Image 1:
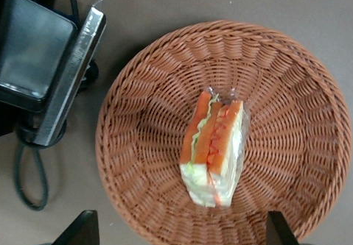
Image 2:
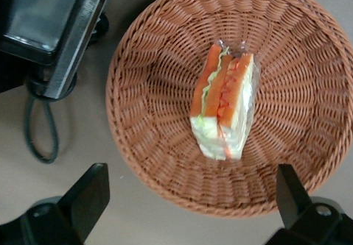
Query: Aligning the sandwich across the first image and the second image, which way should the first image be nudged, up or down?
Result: up
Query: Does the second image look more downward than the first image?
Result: yes
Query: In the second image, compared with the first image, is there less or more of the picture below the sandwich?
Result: more
